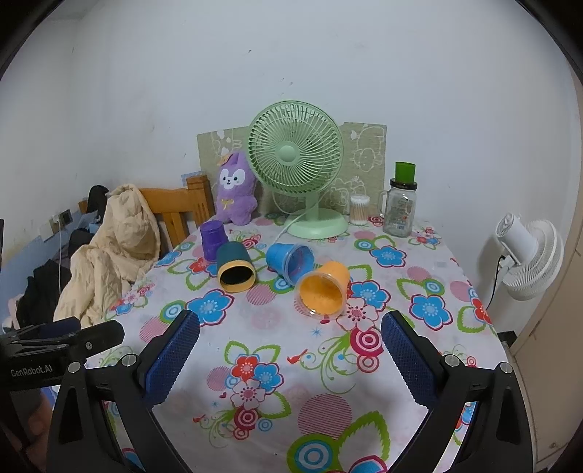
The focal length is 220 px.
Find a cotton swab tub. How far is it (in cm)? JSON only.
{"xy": [359, 209], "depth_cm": 58.9}
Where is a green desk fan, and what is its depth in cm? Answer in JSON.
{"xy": [297, 164], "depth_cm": 43.3}
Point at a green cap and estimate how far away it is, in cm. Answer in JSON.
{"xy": [405, 173], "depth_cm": 46.5}
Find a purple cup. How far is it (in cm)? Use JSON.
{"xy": [213, 239], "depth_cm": 45.8}
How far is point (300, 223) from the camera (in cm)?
58.1
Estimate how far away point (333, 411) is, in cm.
19.6
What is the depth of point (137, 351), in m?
0.264
